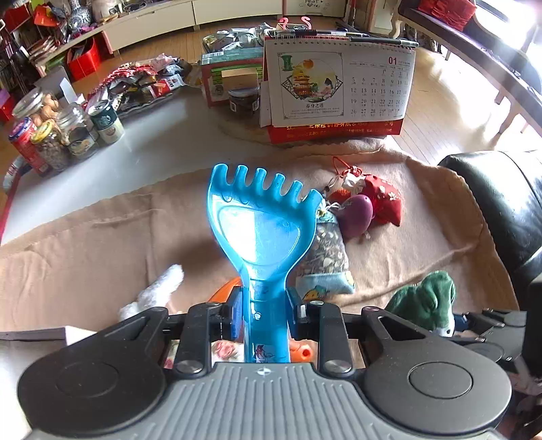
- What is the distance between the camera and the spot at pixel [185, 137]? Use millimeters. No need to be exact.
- 463 millimetres
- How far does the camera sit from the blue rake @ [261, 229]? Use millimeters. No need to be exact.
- 161 millimetres
